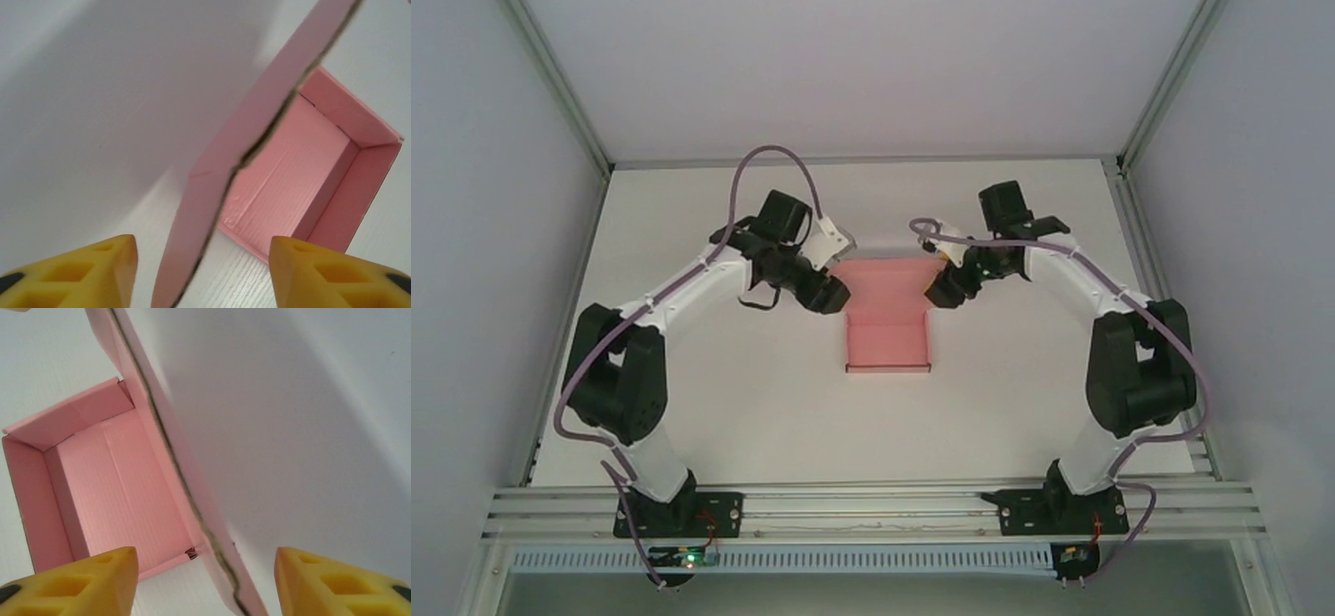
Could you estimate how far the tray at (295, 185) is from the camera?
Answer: Around 0.230 m.
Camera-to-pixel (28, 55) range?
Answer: Depth: 0.206 m.
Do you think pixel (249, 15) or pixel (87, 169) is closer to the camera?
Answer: pixel (87, 169)
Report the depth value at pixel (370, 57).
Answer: It's about 0.275 m away.
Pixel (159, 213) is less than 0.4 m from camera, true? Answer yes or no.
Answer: Yes
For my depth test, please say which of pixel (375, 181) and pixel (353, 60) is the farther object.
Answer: Pixel (353, 60), by depth.
